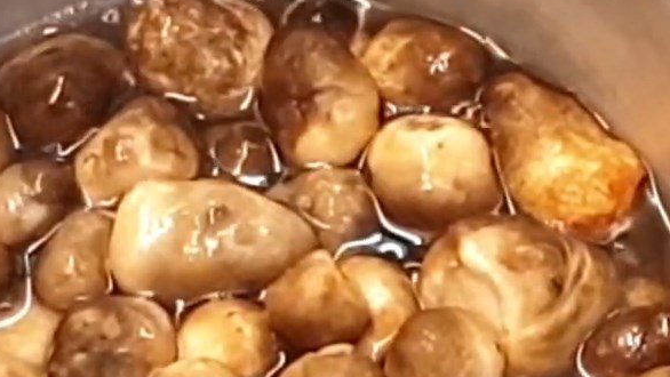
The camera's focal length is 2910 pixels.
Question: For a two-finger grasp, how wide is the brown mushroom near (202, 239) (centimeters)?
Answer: That'd be about 2.4cm.

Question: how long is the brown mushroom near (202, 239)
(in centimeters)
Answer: I'd put the brown mushroom near (202, 239) at 4.2cm.

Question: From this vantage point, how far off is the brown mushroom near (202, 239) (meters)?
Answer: 0.606m, roughly.

